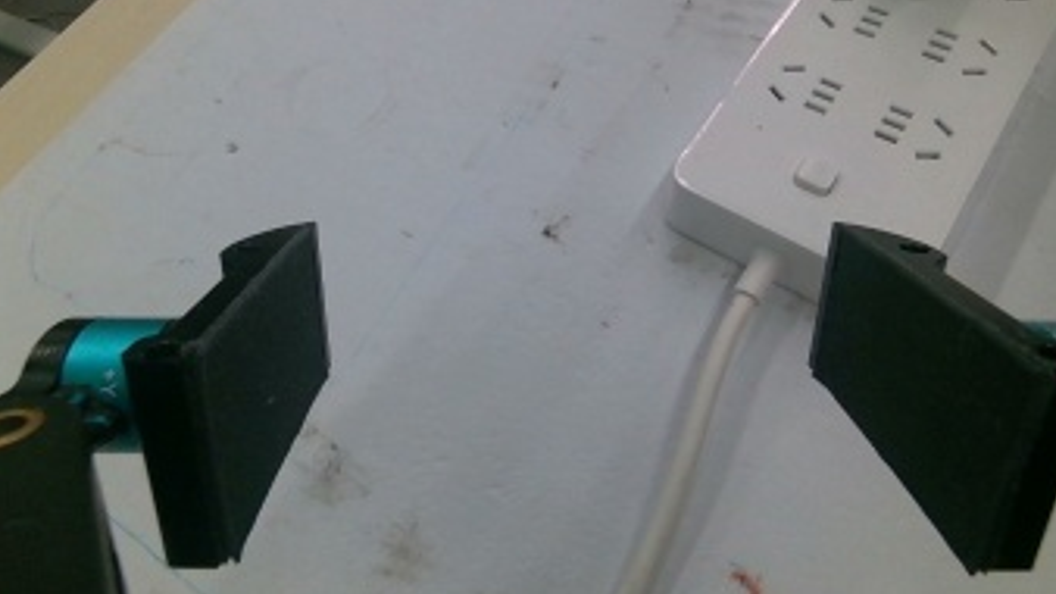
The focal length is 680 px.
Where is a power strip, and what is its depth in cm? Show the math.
Location: (857, 123)
Edges: (791, 10), (1006, 118)
Size in the image = sqrt((1006 - 791)^2 + (118 - 10)^2) = 241 px
Actual size ≈ 8.4 cm
Distance from the camera = focal length * actual size / size in the image = 680 * 8.4 / 241 = 23.7 cm
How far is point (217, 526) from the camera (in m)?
0.075
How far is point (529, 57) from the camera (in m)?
0.312
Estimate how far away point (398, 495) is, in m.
0.225
